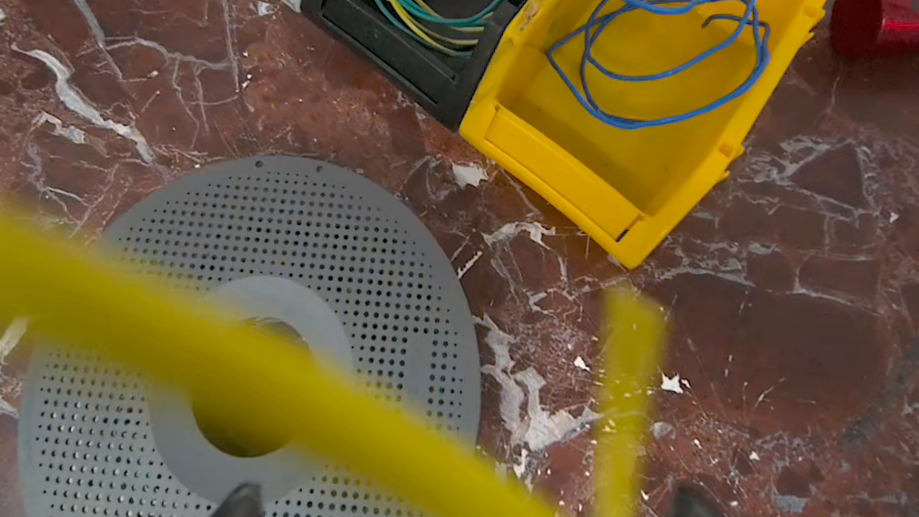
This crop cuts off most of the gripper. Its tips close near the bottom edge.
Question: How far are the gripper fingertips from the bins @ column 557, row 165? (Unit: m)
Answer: 0.239

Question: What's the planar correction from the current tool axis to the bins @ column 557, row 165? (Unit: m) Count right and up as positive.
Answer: 0.057, -0.054

